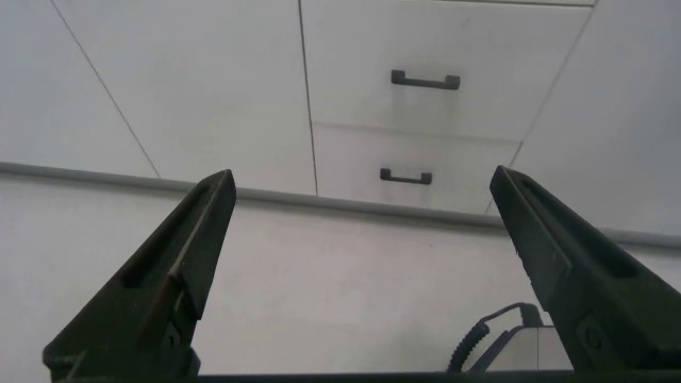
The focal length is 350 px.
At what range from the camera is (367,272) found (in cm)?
77.8

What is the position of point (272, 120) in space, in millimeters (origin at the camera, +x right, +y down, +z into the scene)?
(-118, -138, 641)

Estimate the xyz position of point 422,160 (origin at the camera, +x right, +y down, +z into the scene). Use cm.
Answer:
(16.3, -6.8, 66.4)

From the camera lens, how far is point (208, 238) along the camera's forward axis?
0.10m

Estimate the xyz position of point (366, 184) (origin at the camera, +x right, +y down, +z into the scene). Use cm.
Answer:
(6.2, -2.4, 73.9)

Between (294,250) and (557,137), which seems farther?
(294,250)

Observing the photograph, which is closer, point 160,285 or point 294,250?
point 160,285

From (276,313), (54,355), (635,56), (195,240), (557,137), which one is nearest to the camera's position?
(54,355)

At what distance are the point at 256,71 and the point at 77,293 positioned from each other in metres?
0.62

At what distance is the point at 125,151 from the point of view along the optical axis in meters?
0.77

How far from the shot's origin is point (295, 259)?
2.623ft

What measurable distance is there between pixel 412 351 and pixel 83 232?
81.3cm

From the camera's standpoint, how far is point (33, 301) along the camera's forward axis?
738mm

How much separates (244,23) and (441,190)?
47.6 centimetres

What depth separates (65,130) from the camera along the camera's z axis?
74.2 centimetres

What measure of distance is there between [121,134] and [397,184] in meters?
0.58

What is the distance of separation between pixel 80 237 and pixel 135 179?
18.5 cm

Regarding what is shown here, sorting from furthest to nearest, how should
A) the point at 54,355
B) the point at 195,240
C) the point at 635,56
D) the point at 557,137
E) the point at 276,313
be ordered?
1. the point at 276,313
2. the point at 557,137
3. the point at 635,56
4. the point at 195,240
5. the point at 54,355

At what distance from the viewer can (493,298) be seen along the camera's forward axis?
74.5 centimetres

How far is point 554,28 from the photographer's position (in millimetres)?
456

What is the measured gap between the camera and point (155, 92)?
2.063 feet

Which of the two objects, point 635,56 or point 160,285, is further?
point 635,56

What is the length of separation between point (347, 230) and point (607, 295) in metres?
0.77
